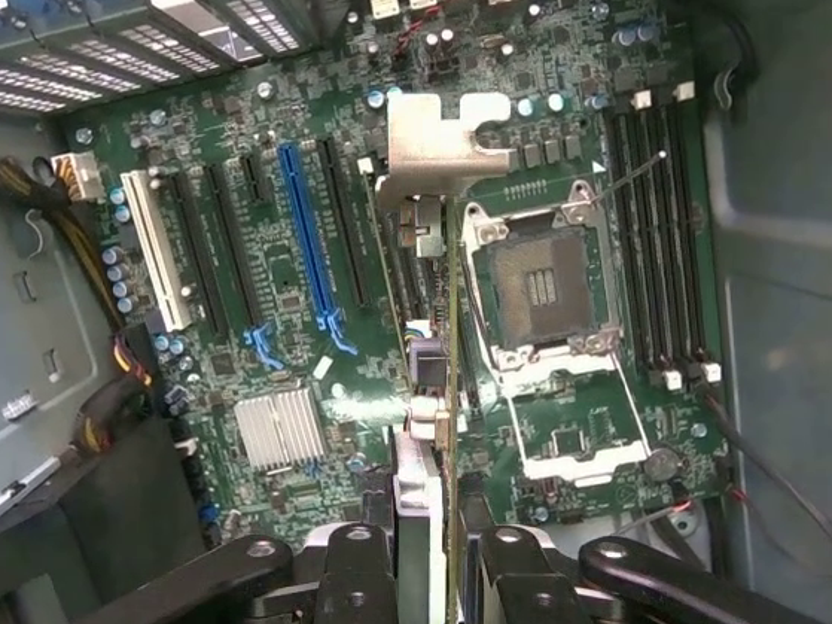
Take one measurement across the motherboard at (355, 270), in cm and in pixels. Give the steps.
Actual span ≈ 31.8 cm
Endpoints: (122, 312), (707, 209)
Apparent span = √((707 - 122)² + (312 - 209)²) = 594 px
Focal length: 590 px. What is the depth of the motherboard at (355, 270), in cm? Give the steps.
Depth = focal length · actual span / apparent span = 590 · 31.8 / 594 = 31.6 cm
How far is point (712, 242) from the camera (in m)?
0.308
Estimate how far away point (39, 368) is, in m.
0.266
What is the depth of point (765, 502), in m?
0.301
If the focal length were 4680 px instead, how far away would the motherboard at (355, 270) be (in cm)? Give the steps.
Depth = focal length · actual span / apparent span = 4680 · 31.8 / 594 = 250.5 cm
